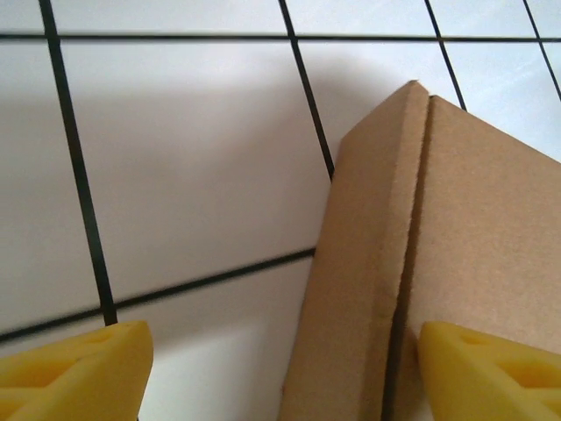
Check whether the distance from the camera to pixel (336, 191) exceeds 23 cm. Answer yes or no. No
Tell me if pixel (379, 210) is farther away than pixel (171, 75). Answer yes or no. No
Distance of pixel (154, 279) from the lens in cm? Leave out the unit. 12.2
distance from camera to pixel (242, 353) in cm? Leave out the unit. 12.8
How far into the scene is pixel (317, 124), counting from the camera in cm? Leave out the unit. 16.1
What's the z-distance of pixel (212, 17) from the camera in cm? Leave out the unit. 15.2
